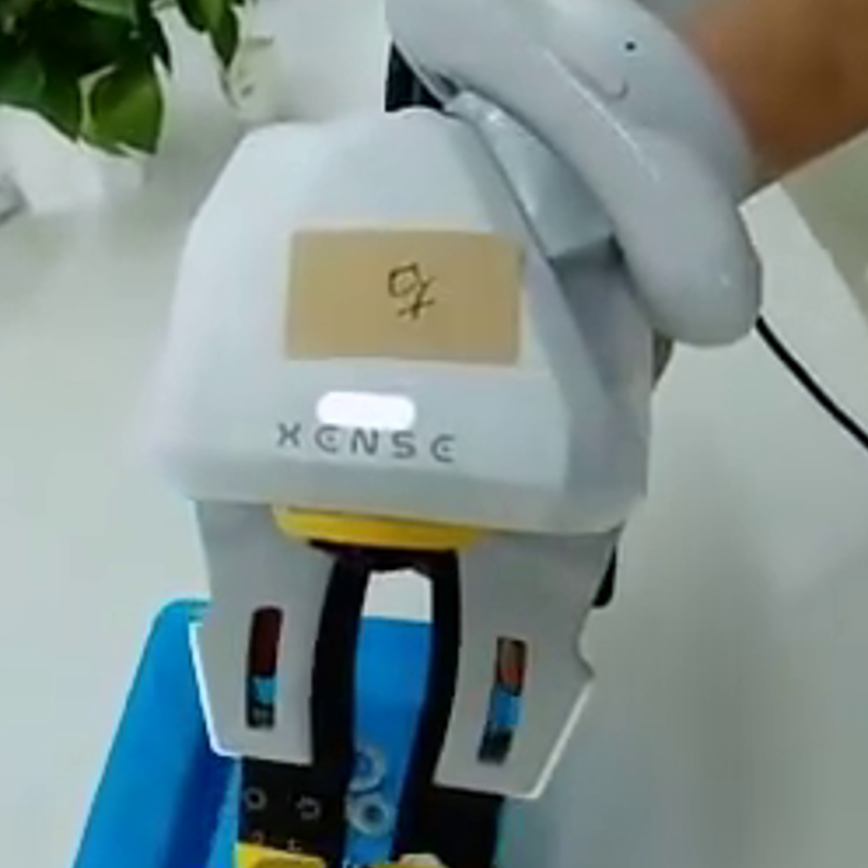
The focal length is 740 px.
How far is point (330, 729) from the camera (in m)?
0.158
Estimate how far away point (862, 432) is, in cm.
33.7
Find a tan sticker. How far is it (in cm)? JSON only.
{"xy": [435, 299], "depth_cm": 7.6}
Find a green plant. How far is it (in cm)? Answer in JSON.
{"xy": [29, 1], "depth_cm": 37.3}
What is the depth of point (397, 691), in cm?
26.0
